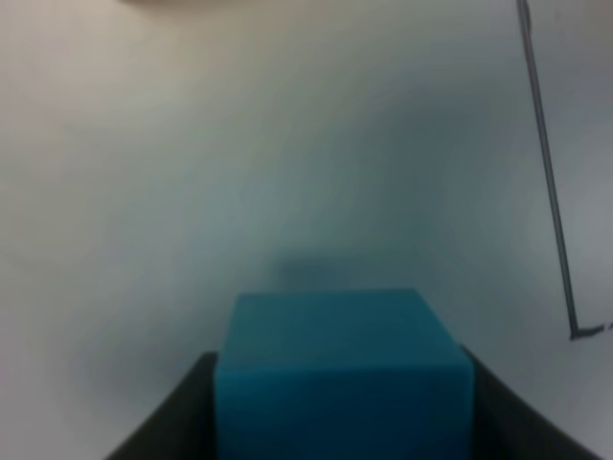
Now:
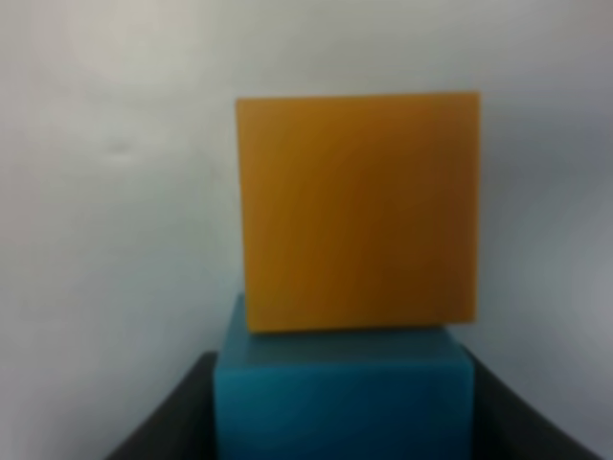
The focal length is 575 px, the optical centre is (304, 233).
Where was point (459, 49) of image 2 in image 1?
out of view
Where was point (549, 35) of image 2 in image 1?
out of view
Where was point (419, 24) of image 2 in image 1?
out of view
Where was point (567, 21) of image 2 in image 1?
out of view
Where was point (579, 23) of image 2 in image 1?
out of view
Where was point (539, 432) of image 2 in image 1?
on the gripper
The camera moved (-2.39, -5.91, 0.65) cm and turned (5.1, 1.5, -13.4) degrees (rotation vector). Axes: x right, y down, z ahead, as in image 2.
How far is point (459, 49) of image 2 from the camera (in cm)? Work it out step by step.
Same point in image 1: out of view, so can't triangulate
Depth by eye ≈ 13.0 cm
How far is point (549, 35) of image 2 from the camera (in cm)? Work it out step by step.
Same point in image 1: out of view, so can't triangulate
Depth by eye ≈ 13.0 cm
